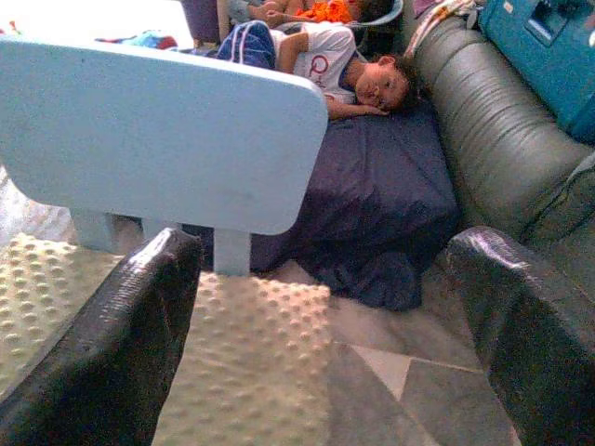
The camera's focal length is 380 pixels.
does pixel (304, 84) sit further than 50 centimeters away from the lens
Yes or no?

no

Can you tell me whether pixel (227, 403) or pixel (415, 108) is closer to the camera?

pixel (227, 403)

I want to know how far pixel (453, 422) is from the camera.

approx. 78.1 centimeters

